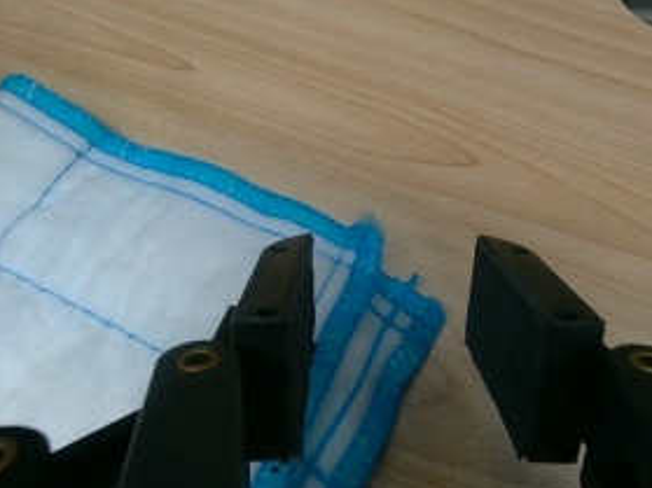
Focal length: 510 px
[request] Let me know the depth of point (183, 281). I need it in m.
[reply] About 0.130 m.
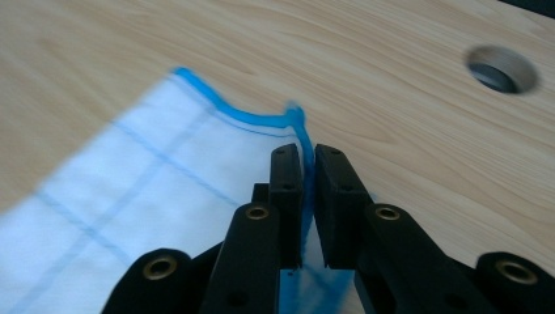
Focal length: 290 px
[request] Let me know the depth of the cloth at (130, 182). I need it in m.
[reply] About 0.147 m.
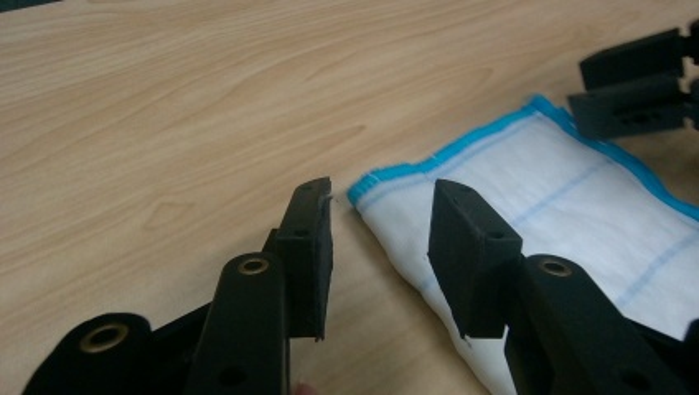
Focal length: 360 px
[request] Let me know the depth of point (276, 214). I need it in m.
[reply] About 0.156 m.
